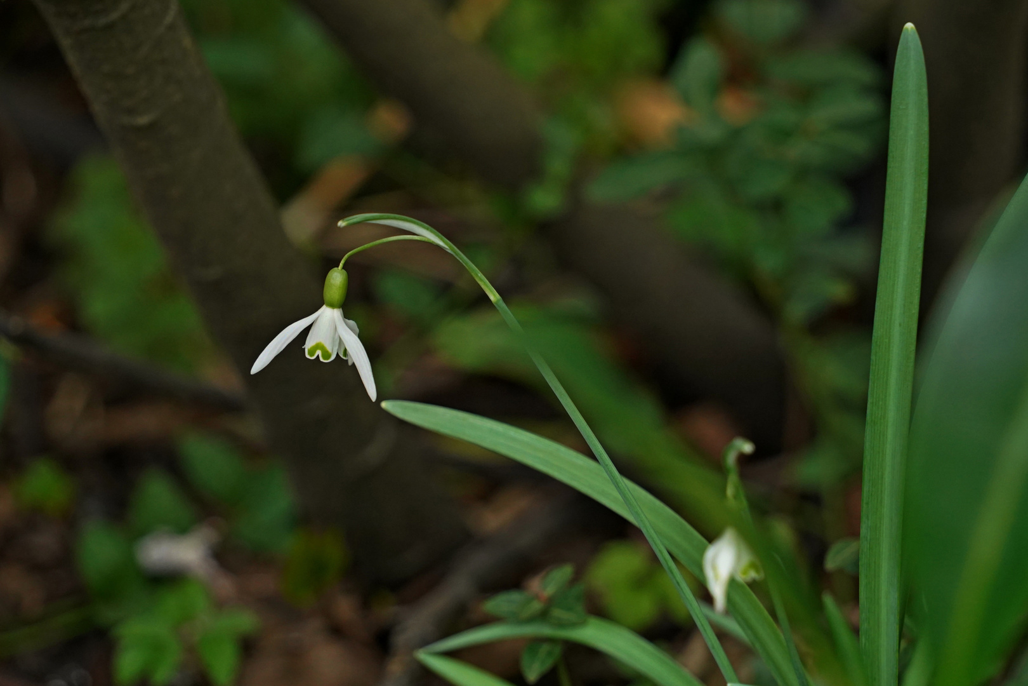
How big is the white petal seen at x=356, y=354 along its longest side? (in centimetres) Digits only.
2.2
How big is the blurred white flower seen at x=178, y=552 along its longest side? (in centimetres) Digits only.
2.5
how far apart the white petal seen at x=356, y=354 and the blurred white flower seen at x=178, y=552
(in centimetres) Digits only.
17.3
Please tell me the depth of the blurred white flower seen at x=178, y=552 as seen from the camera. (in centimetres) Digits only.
43.9
